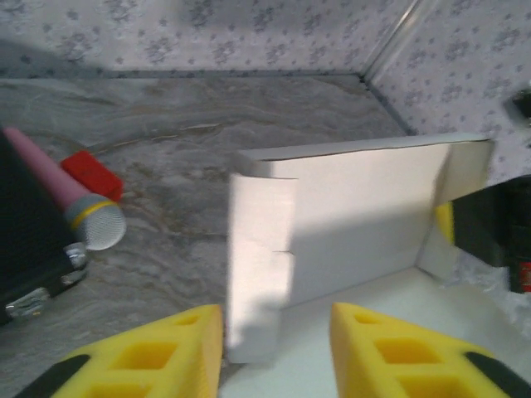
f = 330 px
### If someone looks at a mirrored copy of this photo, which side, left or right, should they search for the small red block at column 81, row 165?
Right

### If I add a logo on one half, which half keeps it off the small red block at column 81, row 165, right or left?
Right

